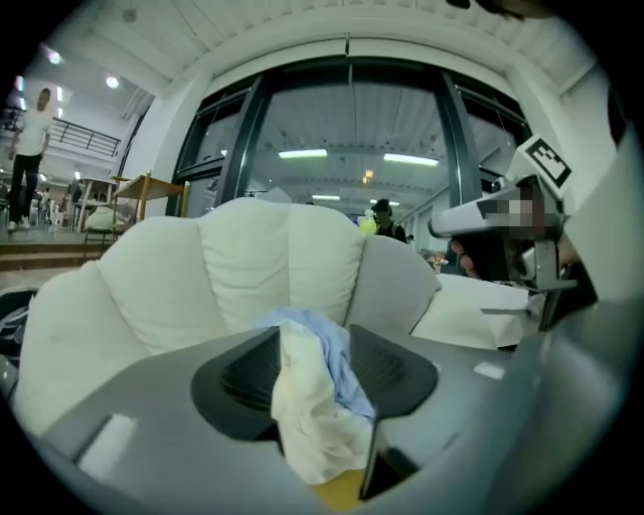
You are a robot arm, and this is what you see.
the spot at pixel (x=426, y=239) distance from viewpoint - 487.2 cm
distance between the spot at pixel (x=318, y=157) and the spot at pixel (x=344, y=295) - 408.8 cm
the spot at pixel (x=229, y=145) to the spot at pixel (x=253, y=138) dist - 24.4 cm
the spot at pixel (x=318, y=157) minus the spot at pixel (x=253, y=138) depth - 242.7 cm
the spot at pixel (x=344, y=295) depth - 35.7 cm
